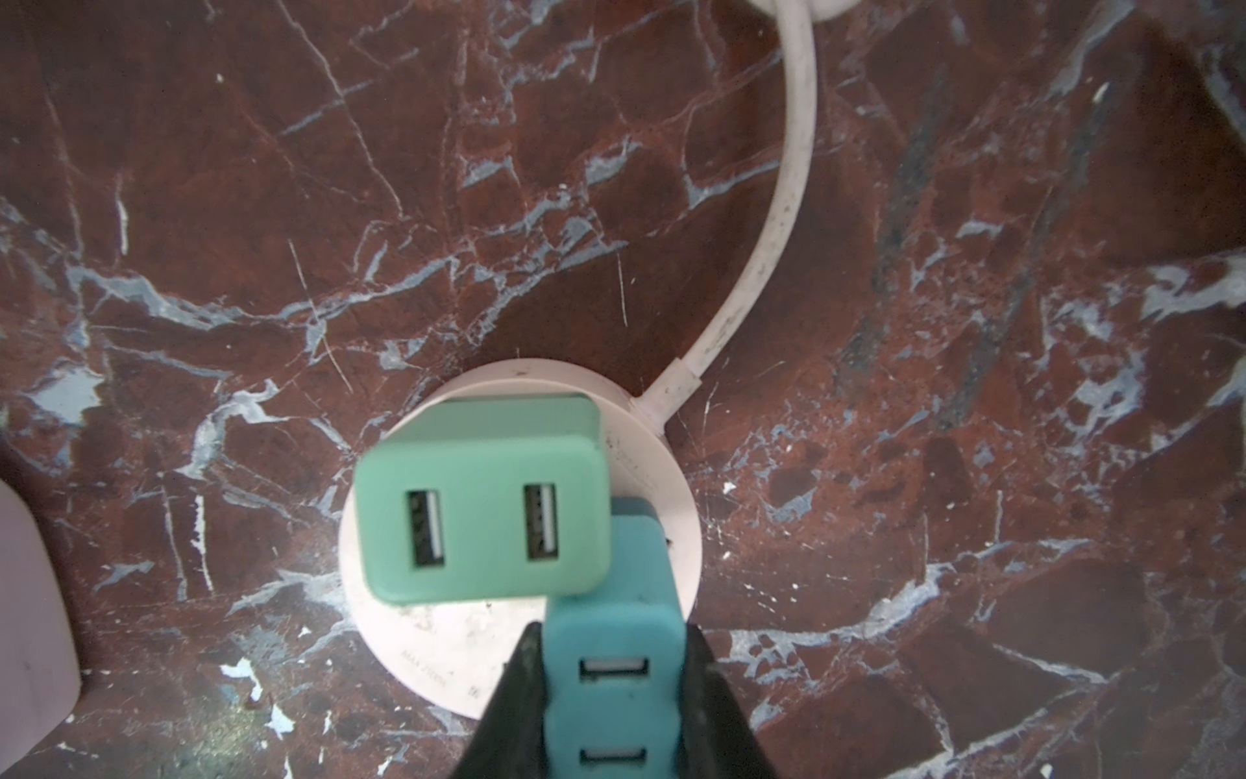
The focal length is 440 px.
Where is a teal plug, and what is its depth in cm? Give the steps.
Location: (482, 488)
Edges: (356, 506), (609, 490)
Apparent size = √((609 − 356)² + (506 − 490)²) = 254 px
Actual size ≈ 3.9 cm
Depth = focal length × actual size ÷ apparent size = 440 × 3.9 ÷ 254 = 6.8 cm
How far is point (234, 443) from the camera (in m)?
0.140
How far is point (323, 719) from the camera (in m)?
0.163
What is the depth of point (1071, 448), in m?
0.159
